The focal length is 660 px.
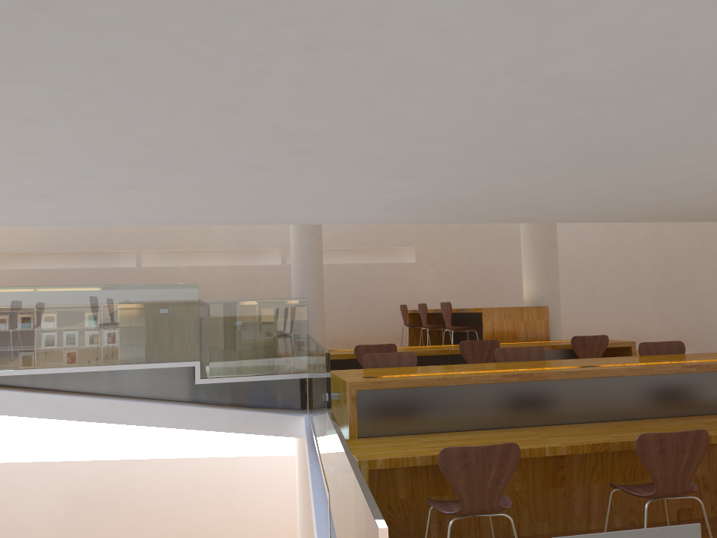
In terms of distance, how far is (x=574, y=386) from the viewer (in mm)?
3933

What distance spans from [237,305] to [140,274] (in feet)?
13.2

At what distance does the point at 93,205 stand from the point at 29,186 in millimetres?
217

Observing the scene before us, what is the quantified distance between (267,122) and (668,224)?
820cm

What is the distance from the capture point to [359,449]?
3.36m

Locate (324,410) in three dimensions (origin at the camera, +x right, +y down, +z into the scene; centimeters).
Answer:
(-20, 83, 388)

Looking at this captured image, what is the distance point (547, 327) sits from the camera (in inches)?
288

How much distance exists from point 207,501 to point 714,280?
7.56 meters

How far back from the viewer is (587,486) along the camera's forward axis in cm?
386

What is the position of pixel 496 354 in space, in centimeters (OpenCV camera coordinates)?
(99, 62, 478)

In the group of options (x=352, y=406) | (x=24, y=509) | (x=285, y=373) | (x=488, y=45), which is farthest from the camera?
(x=24, y=509)

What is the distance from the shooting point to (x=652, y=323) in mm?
8378

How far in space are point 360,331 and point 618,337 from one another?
384 cm

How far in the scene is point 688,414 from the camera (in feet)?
13.3

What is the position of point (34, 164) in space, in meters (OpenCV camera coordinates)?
(-0.49, -0.16, 1.01)

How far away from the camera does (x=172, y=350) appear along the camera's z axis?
643 cm

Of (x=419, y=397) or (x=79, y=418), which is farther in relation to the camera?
(x=79, y=418)

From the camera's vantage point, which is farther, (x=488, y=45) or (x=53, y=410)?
(x=53, y=410)

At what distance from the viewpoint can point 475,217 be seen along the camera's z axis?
5.78 feet

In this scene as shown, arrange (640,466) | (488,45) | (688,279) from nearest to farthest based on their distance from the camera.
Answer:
1. (488,45)
2. (640,466)
3. (688,279)

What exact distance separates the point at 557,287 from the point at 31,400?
5741mm

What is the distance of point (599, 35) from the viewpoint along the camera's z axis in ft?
1.95

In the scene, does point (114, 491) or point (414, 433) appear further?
point (114, 491)
